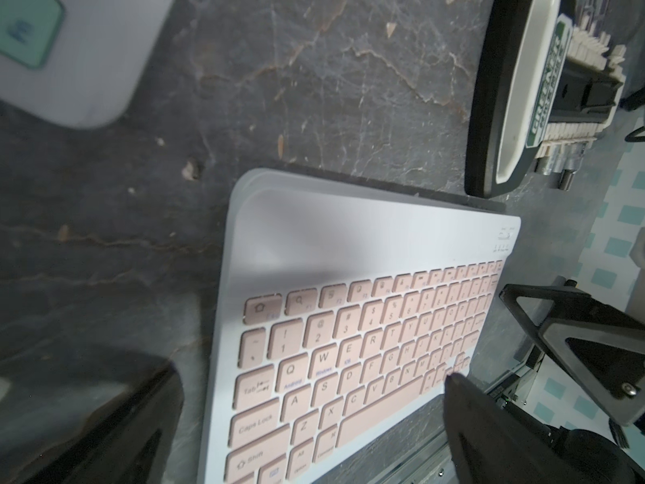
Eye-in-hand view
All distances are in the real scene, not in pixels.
The spot at pixel [575, 458] lies at a distance from the spot at pixel [59, 173] of about 525 millimeters.
From the viewpoint of this photo, the spot at pixel [59, 173] is 59 millimeters away.
Relative to the camera, the spot at pixel [373, 339] sits at a depth of 148 millimeters.
